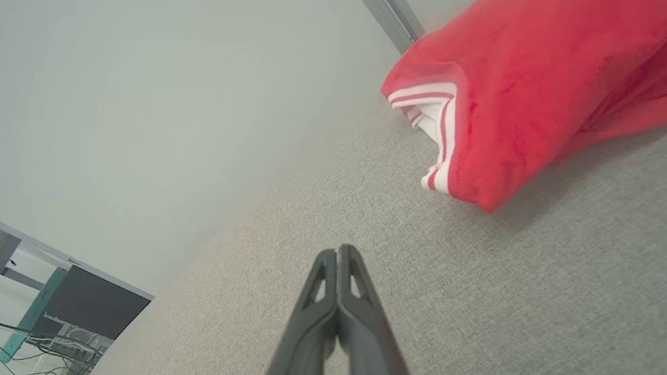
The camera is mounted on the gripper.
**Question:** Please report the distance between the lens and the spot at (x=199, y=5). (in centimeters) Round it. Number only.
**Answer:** 65

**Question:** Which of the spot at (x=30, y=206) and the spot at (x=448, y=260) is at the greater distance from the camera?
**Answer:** spot at (x=30, y=206)

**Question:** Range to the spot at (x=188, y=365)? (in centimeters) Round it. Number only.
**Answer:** 31

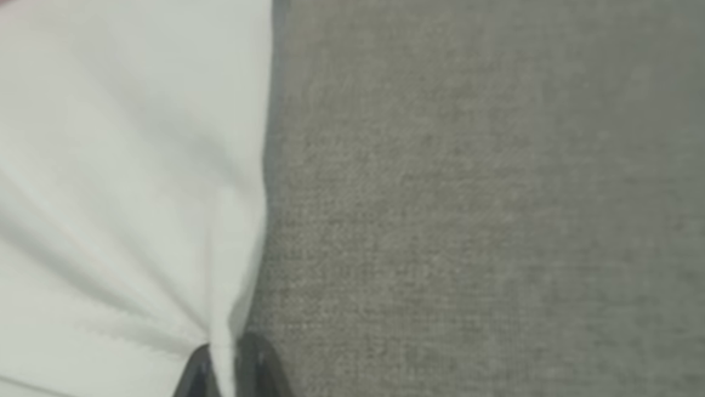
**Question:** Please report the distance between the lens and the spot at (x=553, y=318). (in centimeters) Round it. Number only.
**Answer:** 10

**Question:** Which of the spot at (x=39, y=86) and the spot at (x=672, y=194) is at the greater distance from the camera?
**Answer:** spot at (x=39, y=86)

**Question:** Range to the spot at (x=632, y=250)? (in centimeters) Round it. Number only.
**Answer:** 10

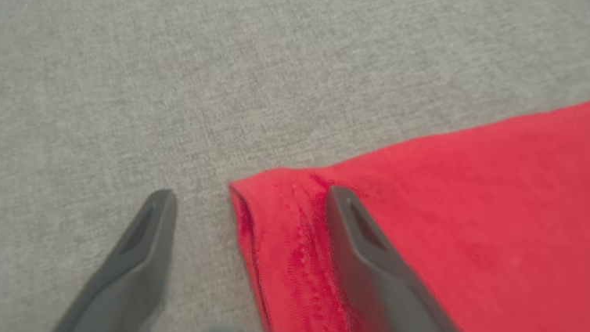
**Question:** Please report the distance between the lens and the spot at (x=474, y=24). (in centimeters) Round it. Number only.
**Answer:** 15

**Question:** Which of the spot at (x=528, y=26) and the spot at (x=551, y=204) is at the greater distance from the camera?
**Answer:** spot at (x=528, y=26)

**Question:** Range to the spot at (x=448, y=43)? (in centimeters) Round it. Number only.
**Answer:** 14

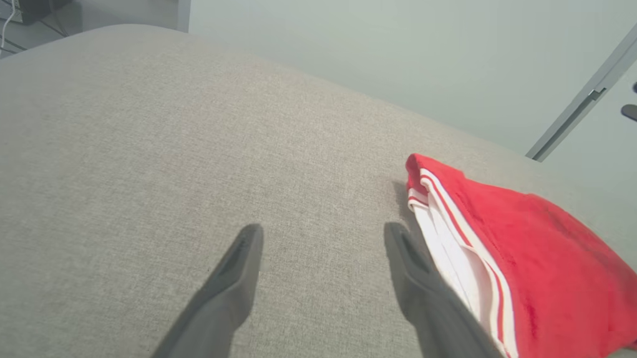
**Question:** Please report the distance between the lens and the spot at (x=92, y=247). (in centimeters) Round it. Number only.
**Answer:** 16

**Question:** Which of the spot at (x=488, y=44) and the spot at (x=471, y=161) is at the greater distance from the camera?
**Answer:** spot at (x=488, y=44)

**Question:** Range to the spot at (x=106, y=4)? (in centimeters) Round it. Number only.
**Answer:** 160

